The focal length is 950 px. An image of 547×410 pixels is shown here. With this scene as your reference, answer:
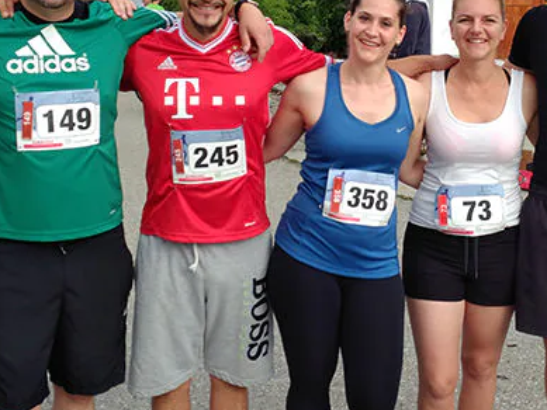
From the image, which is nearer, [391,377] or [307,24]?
[391,377]

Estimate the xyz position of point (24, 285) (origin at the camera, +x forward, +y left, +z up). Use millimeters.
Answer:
(2872, 733, -236)

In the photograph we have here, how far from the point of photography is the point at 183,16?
10.0 ft

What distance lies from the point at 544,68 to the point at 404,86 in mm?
455

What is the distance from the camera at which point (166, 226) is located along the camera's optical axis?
3.03 meters

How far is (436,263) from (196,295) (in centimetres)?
78

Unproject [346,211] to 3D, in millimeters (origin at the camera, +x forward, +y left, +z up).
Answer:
(2940, -227, -18)

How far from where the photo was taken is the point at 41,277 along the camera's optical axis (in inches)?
114

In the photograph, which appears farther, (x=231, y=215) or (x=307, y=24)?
(x=307, y=24)

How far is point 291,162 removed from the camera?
9.82 metres

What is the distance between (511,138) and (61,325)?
1.53 meters

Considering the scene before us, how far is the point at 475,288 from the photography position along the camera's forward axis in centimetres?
308

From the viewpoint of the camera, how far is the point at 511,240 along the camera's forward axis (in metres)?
3.07

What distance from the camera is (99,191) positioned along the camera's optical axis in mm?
2936

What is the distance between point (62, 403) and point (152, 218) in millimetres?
642

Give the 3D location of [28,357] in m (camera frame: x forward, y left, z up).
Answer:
(2.88, 0.72, -0.45)

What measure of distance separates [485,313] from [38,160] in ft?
4.88

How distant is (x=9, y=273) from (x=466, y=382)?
1.52 m

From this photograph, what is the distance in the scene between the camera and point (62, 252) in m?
2.91

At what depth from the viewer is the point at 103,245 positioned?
298 centimetres

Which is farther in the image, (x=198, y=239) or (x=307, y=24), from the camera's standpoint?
(x=307, y=24)
